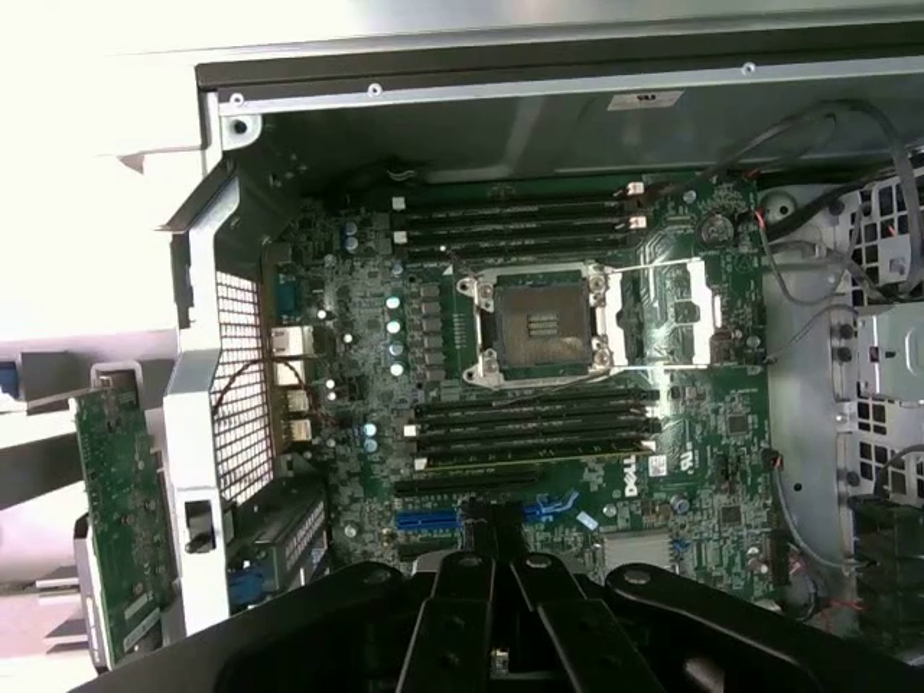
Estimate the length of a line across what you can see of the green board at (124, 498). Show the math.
Actual span ≈ 14.3 cm
Edge pixels: (110, 388), (143, 636)
Span in pixels = √((143 − 110)² + (636 − 388)²) = 250 px
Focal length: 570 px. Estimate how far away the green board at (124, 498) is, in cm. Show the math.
Distance from the camera = focal length × actual span ÷ span in pixels = 570 × 14.3 ÷ 250 = 32.6 cm
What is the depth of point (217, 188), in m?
0.22
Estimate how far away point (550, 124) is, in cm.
26.7
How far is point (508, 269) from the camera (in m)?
0.35
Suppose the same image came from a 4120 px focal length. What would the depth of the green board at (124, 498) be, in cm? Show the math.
Distance from the camera = focal length × actual span ÷ span in pixels = 4120 × 14.3 ÷ 250 = 235.7 cm
